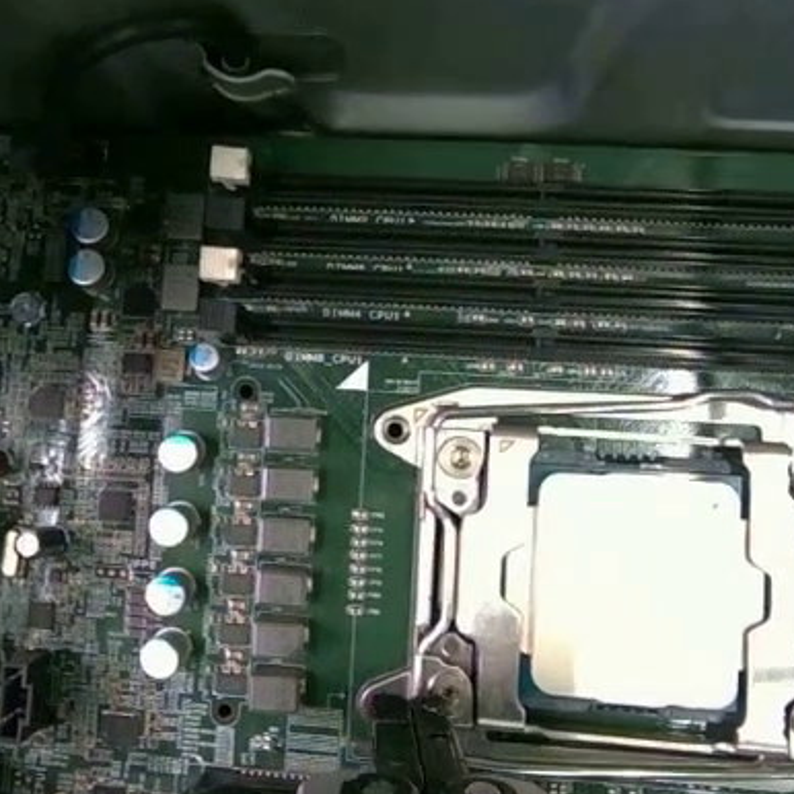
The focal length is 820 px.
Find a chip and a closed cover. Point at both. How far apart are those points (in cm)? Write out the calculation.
Chip: pixel (638, 583), depth: about 15.6 cm
Closed cover: pixel (459, 560), depth: about 16.2 cm
Gap in the image plane: about 3.3 cm
Depth gap = 16.2 - 15.6 = 0.6 cm
Distance = sqrt(gap in the image plane^2 + depth gap^2) = sqrt(3.3^2 + 0.6^2) = 3.4 cm
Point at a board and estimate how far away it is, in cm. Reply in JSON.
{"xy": [132, 539], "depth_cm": 17.3}
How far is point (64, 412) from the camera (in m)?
0.18
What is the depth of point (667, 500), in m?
0.16
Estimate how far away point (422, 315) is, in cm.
17.1
